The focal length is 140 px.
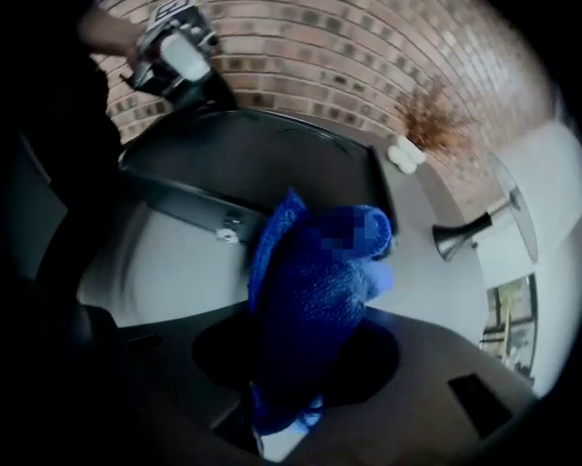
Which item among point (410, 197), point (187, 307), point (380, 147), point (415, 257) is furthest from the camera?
point (380, 147)

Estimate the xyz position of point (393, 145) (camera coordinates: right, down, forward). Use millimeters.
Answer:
(292, -246, 303)

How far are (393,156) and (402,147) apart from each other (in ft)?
0.12

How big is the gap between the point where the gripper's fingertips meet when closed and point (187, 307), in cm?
9.9

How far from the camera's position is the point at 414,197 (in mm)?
277

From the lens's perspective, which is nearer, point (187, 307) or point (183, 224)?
point (187, 307)

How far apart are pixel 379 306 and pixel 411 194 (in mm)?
305

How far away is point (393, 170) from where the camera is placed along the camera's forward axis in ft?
1.01

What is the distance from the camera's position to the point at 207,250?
13.6 centimetres

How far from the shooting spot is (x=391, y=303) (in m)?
0.15

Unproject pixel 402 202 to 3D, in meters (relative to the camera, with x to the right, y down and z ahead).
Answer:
(0.244, -0.062, 0.251)

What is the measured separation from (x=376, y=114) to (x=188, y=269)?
2.455 ft

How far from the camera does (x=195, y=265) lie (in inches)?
4.97

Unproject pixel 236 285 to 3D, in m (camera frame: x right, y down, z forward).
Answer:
(-0.056, 0.056, 0.128)

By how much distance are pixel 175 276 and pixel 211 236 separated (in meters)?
0.06

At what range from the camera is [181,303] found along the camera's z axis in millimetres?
106

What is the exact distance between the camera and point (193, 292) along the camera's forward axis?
11.4 cm

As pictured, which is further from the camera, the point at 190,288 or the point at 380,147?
the point at 380,147

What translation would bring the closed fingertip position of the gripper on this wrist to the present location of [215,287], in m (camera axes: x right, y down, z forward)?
(-0.069, 0.004, 0.016)

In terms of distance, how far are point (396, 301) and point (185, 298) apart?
259 millimetres

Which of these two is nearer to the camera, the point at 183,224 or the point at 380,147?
the point at 183,224

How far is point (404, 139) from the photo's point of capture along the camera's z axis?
262 millimetres

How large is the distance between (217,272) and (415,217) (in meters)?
0.38

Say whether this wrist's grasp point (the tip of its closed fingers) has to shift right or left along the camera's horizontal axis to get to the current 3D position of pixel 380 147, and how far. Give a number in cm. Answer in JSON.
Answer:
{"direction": "right", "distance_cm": 29.6}

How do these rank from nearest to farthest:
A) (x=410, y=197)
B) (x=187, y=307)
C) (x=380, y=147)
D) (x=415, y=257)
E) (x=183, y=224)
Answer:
(x=187, y=307) → (x=183, y=224) → (x=415, y=257) → (x=410, y=197) → (x=380, y=147)

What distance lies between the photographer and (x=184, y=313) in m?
0.10

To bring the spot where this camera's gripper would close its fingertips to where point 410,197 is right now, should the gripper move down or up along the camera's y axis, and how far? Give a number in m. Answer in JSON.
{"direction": "up", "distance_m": 0.136}
